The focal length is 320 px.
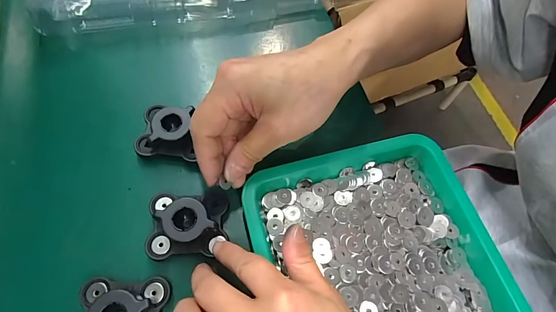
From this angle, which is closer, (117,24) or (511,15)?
(511,15)

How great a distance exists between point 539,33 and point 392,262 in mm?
220

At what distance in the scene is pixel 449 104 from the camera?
1.188 meters

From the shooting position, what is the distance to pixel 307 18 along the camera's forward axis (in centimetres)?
36.4

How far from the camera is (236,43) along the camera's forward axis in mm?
350

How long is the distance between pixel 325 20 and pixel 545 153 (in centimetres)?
24.5

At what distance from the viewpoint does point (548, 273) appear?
0.293 m

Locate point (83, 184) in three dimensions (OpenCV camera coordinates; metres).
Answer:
(-0.186, 0.027, 0.310)

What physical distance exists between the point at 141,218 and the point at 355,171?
21.2 centimetres

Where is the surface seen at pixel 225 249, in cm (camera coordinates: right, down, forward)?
(-3.7, 6.6, 22.8)

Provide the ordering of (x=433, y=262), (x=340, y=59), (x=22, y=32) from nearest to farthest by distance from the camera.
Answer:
(x=340, y=59) → (x=433, y=262) → (x=22, y=32)

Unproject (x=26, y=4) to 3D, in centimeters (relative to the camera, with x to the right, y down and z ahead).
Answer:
(-24.9, -15.0, 31.9)

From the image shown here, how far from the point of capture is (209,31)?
345 millimetres

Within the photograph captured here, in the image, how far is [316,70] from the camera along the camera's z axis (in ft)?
0.700

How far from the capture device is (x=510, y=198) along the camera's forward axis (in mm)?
366

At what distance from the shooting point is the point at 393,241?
256 mm

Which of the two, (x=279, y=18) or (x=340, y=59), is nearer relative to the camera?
(x=340, y=59)

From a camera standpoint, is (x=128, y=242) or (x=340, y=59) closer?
(x=340, y=59)

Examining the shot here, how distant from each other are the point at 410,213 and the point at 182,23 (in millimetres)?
288

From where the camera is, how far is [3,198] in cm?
27.9

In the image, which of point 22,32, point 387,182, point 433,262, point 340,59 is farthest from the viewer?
point 22,32

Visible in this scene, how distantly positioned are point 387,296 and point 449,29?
23.7cm

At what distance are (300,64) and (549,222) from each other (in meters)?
0.256
